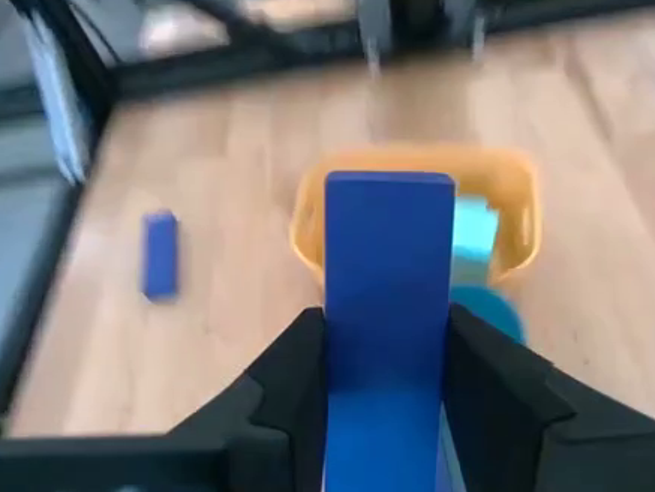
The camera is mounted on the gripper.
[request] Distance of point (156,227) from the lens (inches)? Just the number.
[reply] 16.5
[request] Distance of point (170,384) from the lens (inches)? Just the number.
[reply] 13.3
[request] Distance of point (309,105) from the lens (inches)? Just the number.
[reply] 19.4
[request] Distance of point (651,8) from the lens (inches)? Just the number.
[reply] 18.7
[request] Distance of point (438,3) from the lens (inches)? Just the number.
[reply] 19.5
